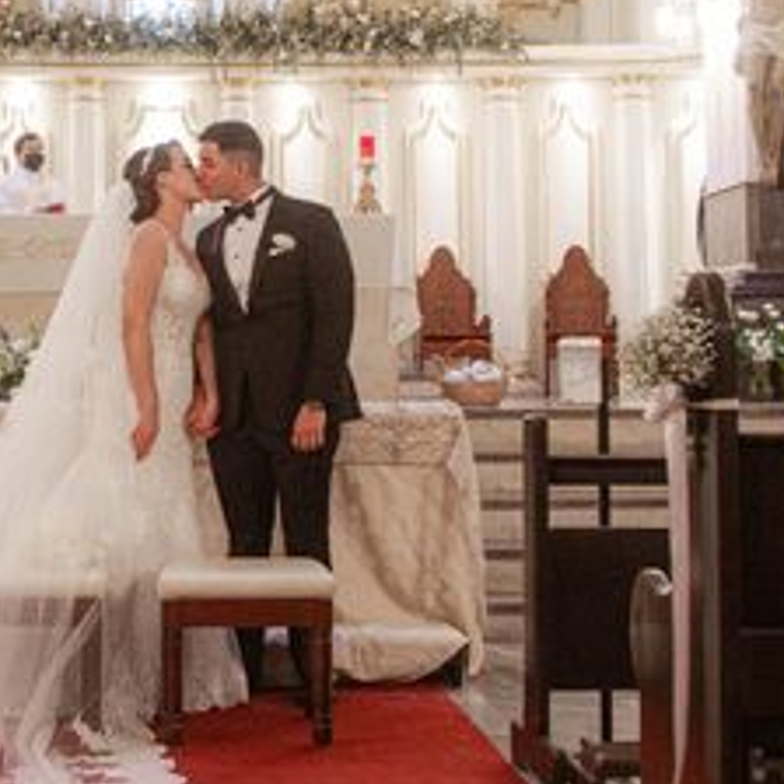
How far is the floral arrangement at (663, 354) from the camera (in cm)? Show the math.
Endpoints: (622, 348), (718, 348)
Physical size ~ 23.7 cm
Apparent size = 718 - 622 = 96 px
Focal length ~ 1770 px
Distance from the camera = focal length * physical size / apparent size = 1770 * 23.7 / 96 = 437.0 cm
